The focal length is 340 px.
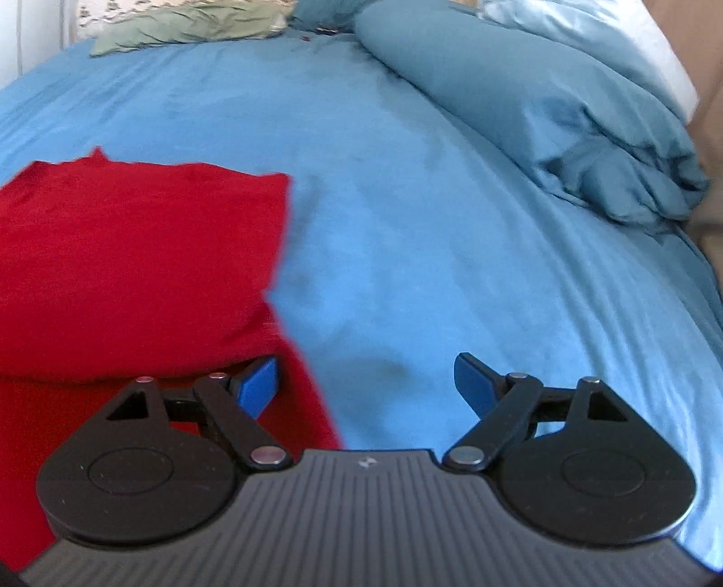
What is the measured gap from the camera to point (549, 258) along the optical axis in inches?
10.40

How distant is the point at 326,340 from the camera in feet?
0.560

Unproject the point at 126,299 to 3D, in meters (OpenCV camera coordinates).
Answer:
(-0.119, 0.007, 0.134)

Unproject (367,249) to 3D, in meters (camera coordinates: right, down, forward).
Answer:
(-0.002, -0.024, 0.227)

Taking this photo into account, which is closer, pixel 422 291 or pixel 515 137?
pixel 422 291

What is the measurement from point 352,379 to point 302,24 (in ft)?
4.305

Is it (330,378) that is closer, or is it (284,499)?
(284,499)

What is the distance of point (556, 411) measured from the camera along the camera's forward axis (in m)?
0.082

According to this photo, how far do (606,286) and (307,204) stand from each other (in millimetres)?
275

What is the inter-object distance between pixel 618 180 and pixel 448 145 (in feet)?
0.748

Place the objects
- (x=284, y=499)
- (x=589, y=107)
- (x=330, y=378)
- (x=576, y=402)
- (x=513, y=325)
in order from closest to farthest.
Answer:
(x=284, y=499), (x=576, y=402), (x=330, y=378), (x=513, y=325), (x=589, y=107)

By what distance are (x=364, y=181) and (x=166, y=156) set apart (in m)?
0.202

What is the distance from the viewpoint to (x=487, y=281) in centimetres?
23.0

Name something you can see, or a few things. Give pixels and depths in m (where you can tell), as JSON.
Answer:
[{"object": "bunched teal duvet", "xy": [542, 104], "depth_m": 0.299}, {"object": "red garment", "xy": [135, 262]}, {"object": "blue sheet", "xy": [429, 252], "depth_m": 0.238}]

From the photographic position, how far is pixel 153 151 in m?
0.280

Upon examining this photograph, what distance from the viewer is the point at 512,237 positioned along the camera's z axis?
273 millimetres

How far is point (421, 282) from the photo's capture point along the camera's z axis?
0.214 meters

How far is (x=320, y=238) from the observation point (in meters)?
0.226
